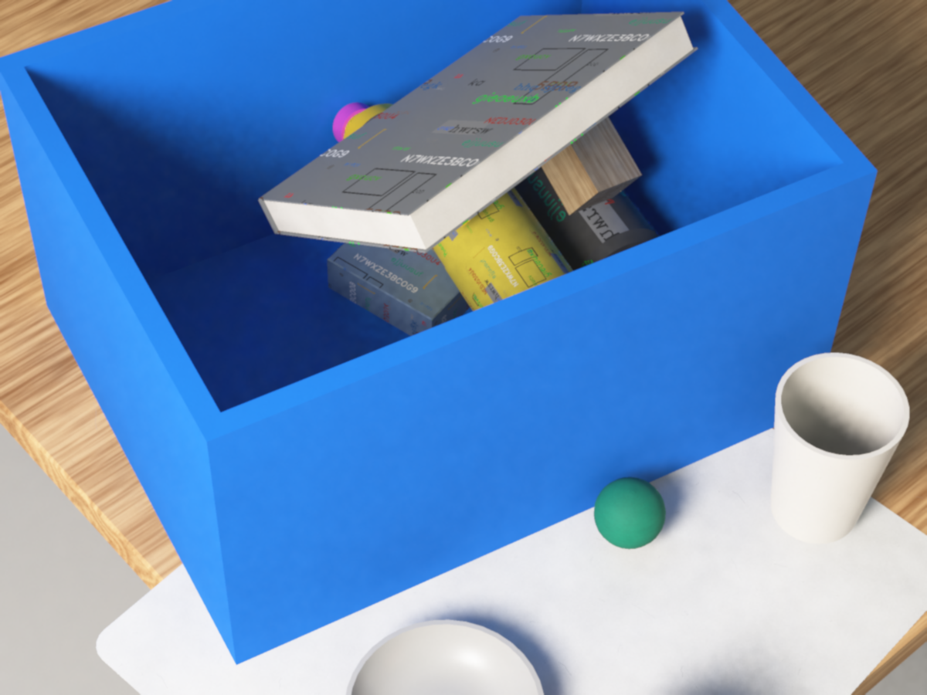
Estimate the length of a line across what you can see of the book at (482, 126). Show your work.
True size ≈ 23.1 cm
Opposite edges: (322, 239), (646, 13)
Size in the image = sqrt((646 - 322)^2 + (239 - 13)^2) = 395 px
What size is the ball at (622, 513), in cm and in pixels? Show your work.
True size ≈ 4.2 cm
Opposite edges: (593, 513), (665, 513)
Size in the image = 665 - 593 = 72 px
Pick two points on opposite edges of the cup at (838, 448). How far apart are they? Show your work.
True size ≈ 7.0 cm
Opposite edges: (773, 445), (893, 451)
Size in the image = sqrt((893 - 773)^2 + (451 - 445)^2) = 120 px
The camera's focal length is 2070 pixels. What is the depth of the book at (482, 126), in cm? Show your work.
Depth = focal length * true size / size in the image = 2070 * 23.1 / 395 = 121.1 cm
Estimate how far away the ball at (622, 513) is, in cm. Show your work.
Depth = focal length * true size / size in the image = 2070 * 4.2 / 72 = 120.8 cm
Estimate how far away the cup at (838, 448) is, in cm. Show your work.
Depth = focal length * true size / size in the image = 2070 * 7.0 / 120 = 120.8 cm
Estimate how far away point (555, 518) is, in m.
1.25
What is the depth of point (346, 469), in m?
1.09
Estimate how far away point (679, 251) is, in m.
1.10
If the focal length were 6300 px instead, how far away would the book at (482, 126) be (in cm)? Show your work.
Depth = focal length * true size / size in the image = 6300 * 23.1 / 395 = 368.4 cm
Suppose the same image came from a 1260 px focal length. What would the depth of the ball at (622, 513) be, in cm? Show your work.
Depth = focal length * true size / size in the image = 1260 * 4.2 / 72 = 73.5 cm
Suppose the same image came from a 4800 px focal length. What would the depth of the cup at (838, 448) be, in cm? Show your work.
Depth = focal length * true size / size in the image = 4800 * 7.0 / 120 = 280.0 cm
